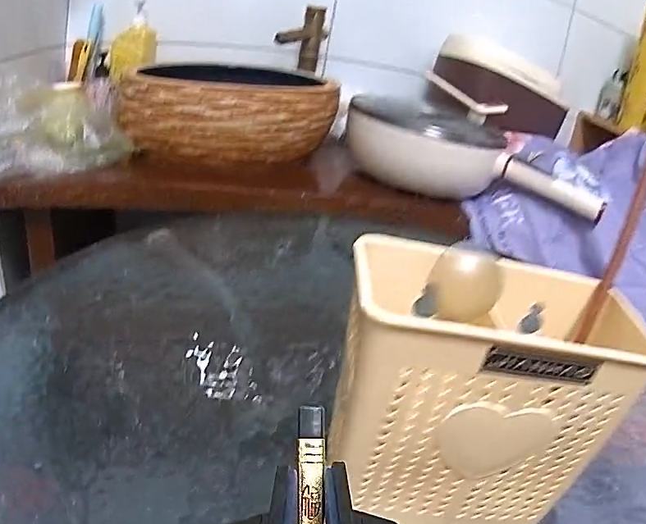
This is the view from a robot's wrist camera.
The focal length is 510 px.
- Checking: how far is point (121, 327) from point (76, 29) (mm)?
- Roughly 905 millimetres.
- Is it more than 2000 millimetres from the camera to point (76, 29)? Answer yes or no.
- No.
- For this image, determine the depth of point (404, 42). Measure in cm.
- Roughly 110.0 centimetres.
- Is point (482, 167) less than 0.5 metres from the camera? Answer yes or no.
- No.
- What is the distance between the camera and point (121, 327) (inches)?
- Roughly 15.8 inches.
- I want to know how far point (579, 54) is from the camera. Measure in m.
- Roughly 1.146 metres.
